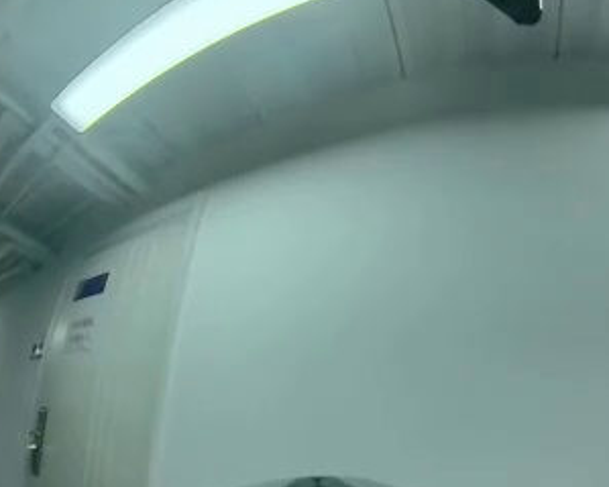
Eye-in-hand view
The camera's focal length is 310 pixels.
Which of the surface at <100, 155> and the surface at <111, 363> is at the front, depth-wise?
The surface at <111, 363>.

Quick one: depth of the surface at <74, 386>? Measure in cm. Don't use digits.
One hundred two centimetres.

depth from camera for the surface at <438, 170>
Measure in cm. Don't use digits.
Ninety-three centimetres.

